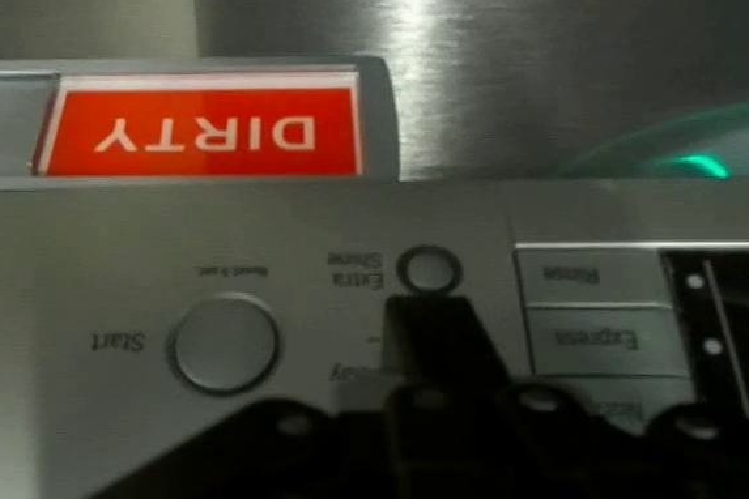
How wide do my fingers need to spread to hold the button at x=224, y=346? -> About 21 millimeters across.
